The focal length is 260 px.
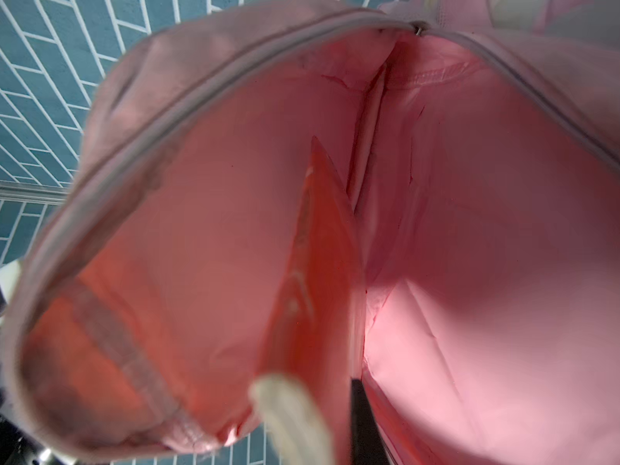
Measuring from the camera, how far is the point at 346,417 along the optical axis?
7.0 cm

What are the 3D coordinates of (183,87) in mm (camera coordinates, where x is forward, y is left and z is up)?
(79, 34, 38)

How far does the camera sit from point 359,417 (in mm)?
71

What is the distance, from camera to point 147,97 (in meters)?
0.081

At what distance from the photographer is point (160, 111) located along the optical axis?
0.078 metres

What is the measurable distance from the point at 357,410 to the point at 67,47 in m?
0.630

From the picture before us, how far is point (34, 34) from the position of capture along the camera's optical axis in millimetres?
447

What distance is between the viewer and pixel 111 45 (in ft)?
1.498

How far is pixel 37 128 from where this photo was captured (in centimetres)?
61.4

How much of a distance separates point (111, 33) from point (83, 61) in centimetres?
8.1

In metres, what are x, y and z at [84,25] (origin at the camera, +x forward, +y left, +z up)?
(0.432, 0.321, 0.279)

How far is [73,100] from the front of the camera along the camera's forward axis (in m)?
0.550

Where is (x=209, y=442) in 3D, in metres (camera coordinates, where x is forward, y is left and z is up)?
(0.100, 0.037, -0.074)

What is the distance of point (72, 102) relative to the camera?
55.5 centimetres
